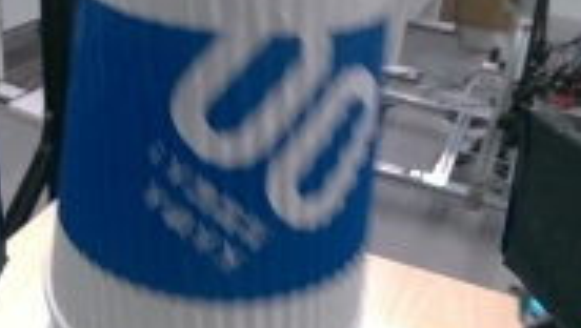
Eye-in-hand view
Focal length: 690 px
1. camera to the spot at pixel (266, 137) distance pls
~12.1 cm
2. camera to the spot at pixel (108, 247) distance pls
~13.2 cm
3. camera to the spot at pixel (434, 105) distance pls
~245.4 cm
4. camera to the spot at pixel (326, 257) distance pls
~13.8 cm
5. camera to the spot at pixel (481, 29) distance pls
~354.5 cm
6. camera to the spot at pixel (225, 17) distance pls
~11.3 cm
7. Tell me the distance from the viewpoint to the spot at pixel (4, 304).
~52.1 cm
